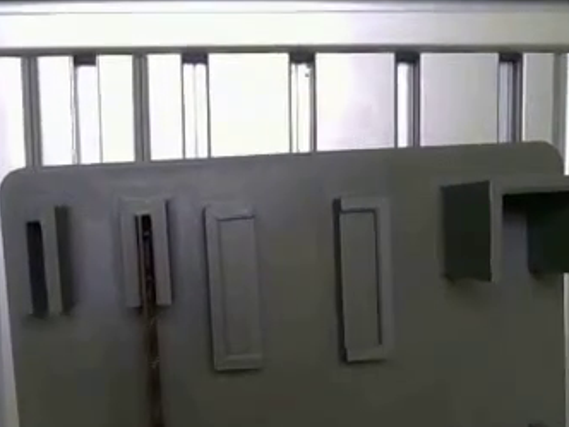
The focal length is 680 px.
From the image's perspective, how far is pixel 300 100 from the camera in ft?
0.850

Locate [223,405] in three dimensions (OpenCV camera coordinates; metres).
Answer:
(-0.022, 0.070, 0.242)

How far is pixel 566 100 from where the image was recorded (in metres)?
0.273

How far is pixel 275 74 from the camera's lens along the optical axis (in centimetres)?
25.6

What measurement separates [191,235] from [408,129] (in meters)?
0.092

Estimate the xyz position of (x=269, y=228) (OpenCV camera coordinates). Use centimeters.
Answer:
(-0.6, 0.6, 24.5)

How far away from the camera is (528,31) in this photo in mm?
271

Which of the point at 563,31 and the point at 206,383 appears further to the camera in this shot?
the point at 563,31

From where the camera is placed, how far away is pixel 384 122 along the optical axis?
26.1cm

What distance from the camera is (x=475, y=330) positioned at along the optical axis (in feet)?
0.846

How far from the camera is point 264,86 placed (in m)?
0.255

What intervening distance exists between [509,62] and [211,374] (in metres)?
0.163

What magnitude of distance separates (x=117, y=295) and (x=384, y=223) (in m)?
0.098

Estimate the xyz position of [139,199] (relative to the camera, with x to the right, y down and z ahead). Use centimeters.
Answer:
(-5.1, -0.5, 23.5)

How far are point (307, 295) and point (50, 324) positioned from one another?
93 mm

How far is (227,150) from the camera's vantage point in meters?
0.252

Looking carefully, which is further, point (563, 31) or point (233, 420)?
point (563, 31)

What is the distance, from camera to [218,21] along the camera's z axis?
25.3cm

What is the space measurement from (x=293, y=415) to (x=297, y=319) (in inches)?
1.41

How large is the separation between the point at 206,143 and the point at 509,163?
11.2cm

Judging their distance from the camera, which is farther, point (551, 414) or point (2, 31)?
point (551, 414)
